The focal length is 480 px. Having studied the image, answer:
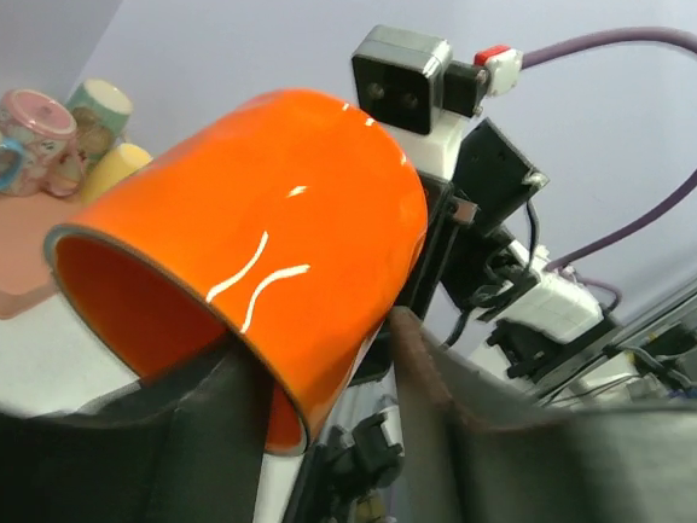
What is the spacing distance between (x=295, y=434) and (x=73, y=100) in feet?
2.341

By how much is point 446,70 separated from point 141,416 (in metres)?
0.191

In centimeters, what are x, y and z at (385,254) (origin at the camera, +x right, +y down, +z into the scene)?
(1.0, -0.2, 13.2)

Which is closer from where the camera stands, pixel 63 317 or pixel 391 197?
pixel 391 197

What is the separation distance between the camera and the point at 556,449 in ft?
0.114

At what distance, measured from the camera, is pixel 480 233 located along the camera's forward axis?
30.3 cm

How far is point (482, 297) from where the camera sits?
1.097ft

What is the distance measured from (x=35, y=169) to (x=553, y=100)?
0.762m

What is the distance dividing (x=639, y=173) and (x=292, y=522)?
2.470ft

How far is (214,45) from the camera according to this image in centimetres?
80.3

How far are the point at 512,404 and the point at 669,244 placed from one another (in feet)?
2.965

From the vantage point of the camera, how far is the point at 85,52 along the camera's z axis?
825mm

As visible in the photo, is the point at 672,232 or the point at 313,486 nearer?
the point at 313,486

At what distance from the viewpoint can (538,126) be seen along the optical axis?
77.4 cm

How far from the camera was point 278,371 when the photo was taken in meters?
0.102

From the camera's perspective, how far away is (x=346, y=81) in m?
0.793

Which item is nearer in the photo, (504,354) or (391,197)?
(391,197)

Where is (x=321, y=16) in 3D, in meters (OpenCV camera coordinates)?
(-0.043, -0.396, 0.761)

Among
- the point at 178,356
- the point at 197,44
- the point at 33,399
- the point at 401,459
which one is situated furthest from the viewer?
the point at 197,44

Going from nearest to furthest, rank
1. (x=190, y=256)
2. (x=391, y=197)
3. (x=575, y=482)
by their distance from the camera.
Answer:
1. (x=575, y=482)
2. (x=190, y=256)
3. (x=391, y=197)

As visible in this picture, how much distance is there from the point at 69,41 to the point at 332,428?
30.19 inches

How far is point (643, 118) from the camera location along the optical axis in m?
0.746

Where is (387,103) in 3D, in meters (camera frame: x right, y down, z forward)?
(0.018, -0.073, 0.220)
